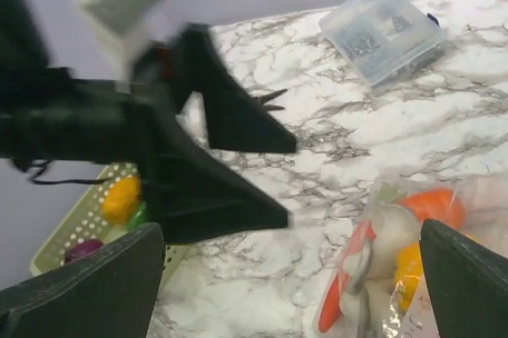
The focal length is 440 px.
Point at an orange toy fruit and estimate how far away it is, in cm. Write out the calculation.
Location: (440, 205)
Endpoints: (406, 198), (464, 211)
Size in the image = √((464 - 406)² + (211 - 198)²) = 59 px
Real size ≈ 6.4 cm
Distance from the camera = focal length × real size / size in the image = 440 × 6.4 / 59 = 47.7 cm
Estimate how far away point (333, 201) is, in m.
0.610
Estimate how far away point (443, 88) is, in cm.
63.2
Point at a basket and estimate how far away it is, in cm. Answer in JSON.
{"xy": [84, 222], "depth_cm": 73.6}
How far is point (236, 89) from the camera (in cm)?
33.6
